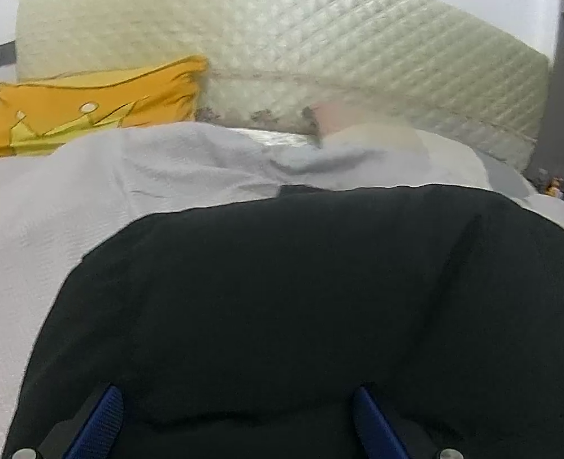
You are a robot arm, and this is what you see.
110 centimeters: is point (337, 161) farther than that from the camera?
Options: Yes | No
No

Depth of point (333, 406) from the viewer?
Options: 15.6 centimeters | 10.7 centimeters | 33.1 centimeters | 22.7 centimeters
10.7 centimeters

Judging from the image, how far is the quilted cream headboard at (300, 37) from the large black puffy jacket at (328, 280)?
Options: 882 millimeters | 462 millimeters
882 millimeters

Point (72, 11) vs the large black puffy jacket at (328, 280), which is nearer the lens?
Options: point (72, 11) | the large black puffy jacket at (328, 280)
the large black puffy jacket at (328, 280)

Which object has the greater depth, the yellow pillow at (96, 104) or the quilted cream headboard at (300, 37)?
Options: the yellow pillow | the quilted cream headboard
the quilted cream headboard

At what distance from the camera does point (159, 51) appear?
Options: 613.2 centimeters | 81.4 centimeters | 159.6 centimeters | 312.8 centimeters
81.4 centimeters

